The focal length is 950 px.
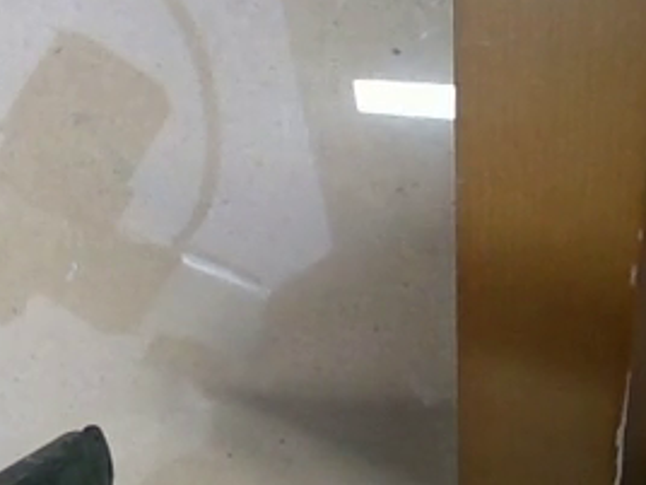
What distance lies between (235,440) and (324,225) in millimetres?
52

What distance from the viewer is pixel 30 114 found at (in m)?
0.18

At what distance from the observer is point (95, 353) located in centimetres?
19.6

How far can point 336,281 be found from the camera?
158 millimetres

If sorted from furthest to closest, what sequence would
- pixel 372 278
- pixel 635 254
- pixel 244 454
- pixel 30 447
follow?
pixel 30 447 → pixel 244 454 → pixel 372 278 → pixel 635 254

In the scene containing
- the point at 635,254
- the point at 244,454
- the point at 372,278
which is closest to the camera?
the point at 635,254

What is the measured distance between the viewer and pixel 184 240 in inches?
6.77

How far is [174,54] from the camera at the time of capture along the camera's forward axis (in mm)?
159

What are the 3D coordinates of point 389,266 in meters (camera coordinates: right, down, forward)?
(0.011, 0.004, 0.152)

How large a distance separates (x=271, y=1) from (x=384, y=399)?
0.220 feet

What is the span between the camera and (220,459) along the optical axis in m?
0.19

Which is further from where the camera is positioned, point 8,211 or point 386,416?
point 8,211

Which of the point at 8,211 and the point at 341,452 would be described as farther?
the point at 8,211

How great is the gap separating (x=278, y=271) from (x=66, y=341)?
0.06 metres

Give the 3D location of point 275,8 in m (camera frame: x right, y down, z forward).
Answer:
(-0.007, -0.035, 0.146)

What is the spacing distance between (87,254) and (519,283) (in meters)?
0.11

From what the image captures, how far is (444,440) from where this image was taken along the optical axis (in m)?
0.16

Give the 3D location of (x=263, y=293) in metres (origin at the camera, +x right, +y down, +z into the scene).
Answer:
(-0.010, 0.009, 0.167)

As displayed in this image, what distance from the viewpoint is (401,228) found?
0.15m

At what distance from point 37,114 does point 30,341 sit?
0.05 meters

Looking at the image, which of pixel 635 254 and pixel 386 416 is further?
pixel 386 416

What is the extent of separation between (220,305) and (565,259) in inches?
3.47

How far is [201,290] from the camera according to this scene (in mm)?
174
